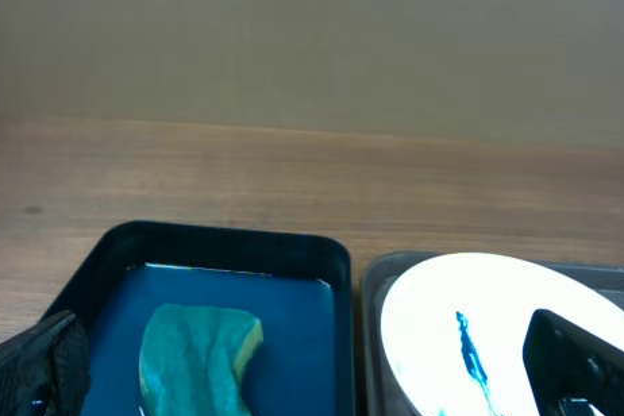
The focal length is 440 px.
1. In standard image coordinates, is the x value of the sponge greater than half the image width? Answer in JSON.
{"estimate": "no"}
2. If the sponge slid a bit rightward in the camera's view, would the room between it and the gripper become smaller or larger? Answer in JSON.
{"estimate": "smaller"}
